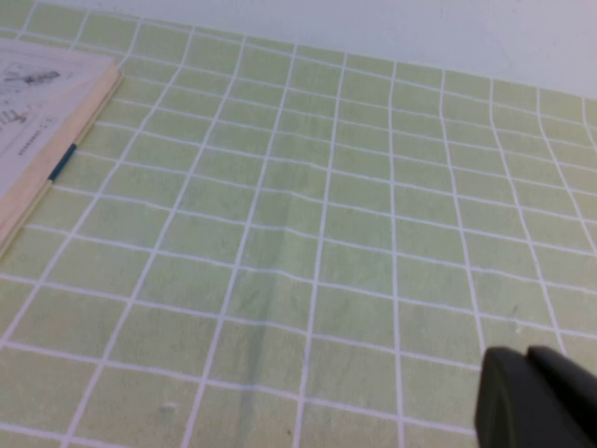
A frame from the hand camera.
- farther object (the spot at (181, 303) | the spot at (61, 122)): spot at (61, 122)
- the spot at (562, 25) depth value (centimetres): 51.8
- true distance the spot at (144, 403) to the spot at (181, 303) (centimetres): 6.0
